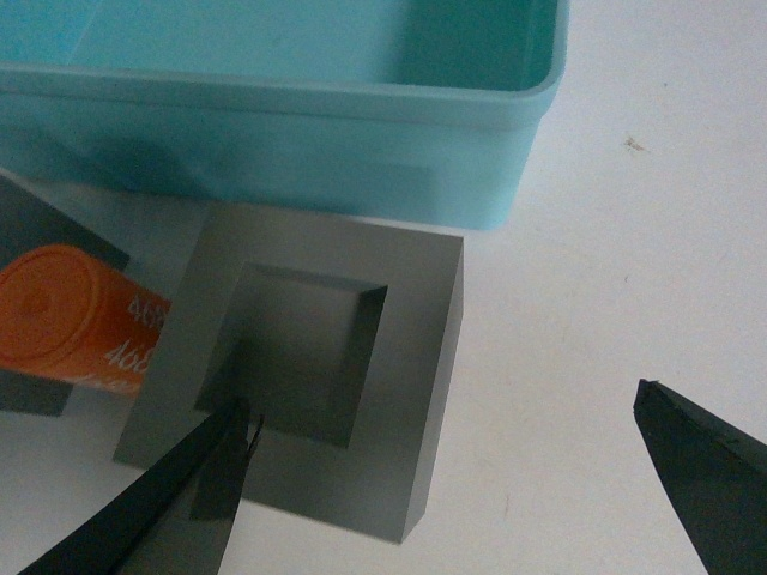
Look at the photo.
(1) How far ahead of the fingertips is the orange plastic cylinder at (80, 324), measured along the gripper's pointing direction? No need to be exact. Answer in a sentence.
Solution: The remaining forward travel before the fingers are even with the orange plastic cylinder at (80, 324) is 0.06 metres.
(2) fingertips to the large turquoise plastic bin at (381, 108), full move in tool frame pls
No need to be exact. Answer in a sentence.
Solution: In the gripper's own frame, the offset from the fingertips to the large turquoise plastic bin at (381, 108) is 0.01 metres to the left, 0.04 metres up and 0.09 metres forward.
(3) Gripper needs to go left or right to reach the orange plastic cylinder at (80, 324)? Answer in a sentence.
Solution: The side of the gripper that the orange plastic cylinder at (80, 324) is on is the left.
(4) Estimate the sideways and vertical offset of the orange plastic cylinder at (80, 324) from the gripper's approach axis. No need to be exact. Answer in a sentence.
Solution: Aligning the claw with the orange plastic cylinder at (80, 324) in the gripper's own frame takes 0.11 metres to the left and 0.02 metres down.
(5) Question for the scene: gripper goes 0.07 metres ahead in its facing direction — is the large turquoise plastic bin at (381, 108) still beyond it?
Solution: Yes
